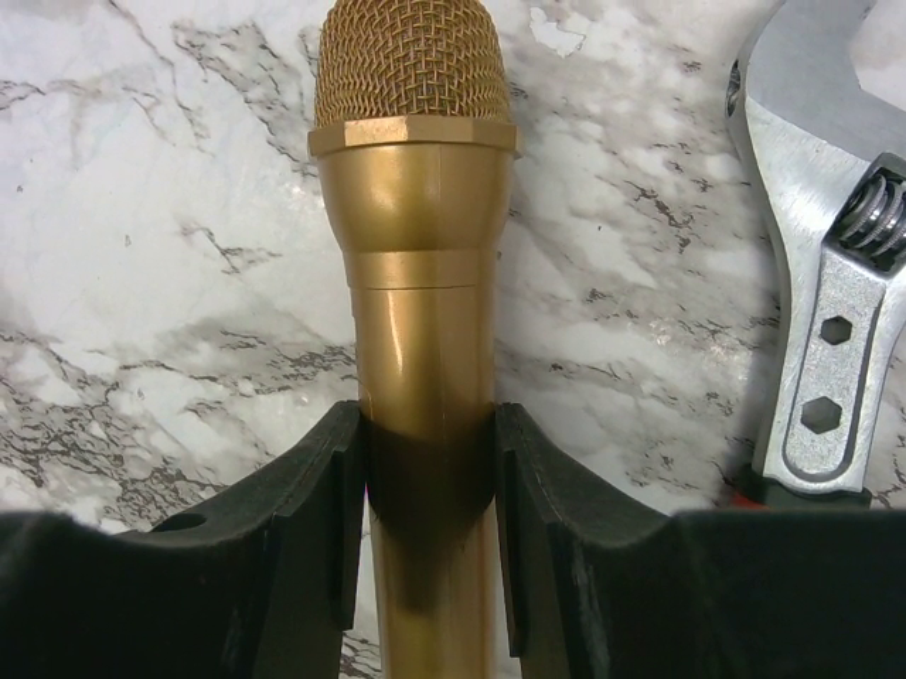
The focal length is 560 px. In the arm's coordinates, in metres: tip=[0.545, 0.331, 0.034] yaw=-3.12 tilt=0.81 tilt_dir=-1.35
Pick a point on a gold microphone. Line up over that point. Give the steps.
Gold microphone: at (422, 355)
Going straight down, the gripper lands at: (434, 415)
Error right in the picture ~ 0.003 m
Error up in the picture ~ 0.019 m
Picture right, in the arm's axes = (cos(yaw), sin(yaw)) = (cos(-3.12), sin(-3.12)) = (-1.000, -0.022)
Picture up, in the arm's axes = (-sin(yaw), cos(yaw)) = (0.022, -1.000)
Move = error right * picture right + error up * picture up = 0.003 * (-1.000, -0.022) + 0.019 * (0.022, -1.000) = (-0.003, -0.019) m
Goal = tip + move = (0.545, 0.331) + (-0.003, -0.019) = (0.542, 0.312) m
Length of the move = sqrt((-0.003)**2 + (-0.019)**2) = 0.019 m
Already lined up (within 0.02 m)? 0.019 < 0.02, so yes
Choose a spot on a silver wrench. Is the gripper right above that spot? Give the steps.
Silver wrench: at (828, 283)
Going straight down, the gripper lands at: (434, 415)
Error right in the picture ~ 0.096 m
Error up in the picture ~ 0.034 m
Picture right, in the arm's axes = (cos(yaw), sin(yaw)) = (cos(-3.12), sin(-3.12)) = (-1.000, -0.022)
Picture up, in the arm's axes = (-sin(yaw), cos(yaw)) = (0.022, -1.000)
Move = error right * picture right + error up * picture up = 0.096 * (-1.000, -0.022) + 0.034 * (0.022, -1.000) = (-0.095, -0.036) m
Goal = tip + move = (0.545, 0.331) + (-0.095, -0.036) = (0.450, 0.295) m
Length of the move = sqrt((-0.095)**2 + (-0.036)**2) = 0.102 m
Lined up (within 0.02 m)? 0.102 >= 0.02, so no
